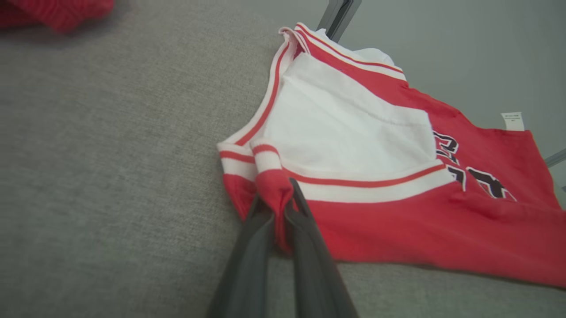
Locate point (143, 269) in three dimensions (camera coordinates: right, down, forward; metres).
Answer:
(-0.053, 0.038, 0.081)

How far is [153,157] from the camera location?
103 mm

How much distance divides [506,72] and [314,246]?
2.895 feet

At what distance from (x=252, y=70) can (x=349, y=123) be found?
8.7cm

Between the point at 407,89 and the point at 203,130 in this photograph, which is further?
the point at 407,89

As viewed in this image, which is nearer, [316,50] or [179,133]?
[179,133]

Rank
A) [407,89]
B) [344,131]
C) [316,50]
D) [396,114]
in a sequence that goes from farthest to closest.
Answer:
[407,89] > [316,50] > [396,114] > [344,131]

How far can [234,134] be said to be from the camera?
0.125 m

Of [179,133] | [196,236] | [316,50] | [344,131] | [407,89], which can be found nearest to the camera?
[196,236]

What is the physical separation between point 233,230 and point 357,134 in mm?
109

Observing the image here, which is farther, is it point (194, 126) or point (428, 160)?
point (428, 160)

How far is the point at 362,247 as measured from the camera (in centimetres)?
11.4

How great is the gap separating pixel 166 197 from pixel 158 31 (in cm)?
13.8

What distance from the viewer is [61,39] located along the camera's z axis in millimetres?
119

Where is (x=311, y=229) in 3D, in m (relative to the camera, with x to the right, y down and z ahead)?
(0.010, 0.021, 0.073)

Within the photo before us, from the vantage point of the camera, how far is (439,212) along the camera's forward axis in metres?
0.144

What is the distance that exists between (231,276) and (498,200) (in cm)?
22.1

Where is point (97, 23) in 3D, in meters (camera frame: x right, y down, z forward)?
(-0.124, -0.098, 0.137)

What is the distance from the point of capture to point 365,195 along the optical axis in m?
0.127

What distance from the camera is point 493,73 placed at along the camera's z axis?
59.9 cm

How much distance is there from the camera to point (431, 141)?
0.535ft

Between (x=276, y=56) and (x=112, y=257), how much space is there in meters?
0.182

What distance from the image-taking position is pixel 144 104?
11.6cm
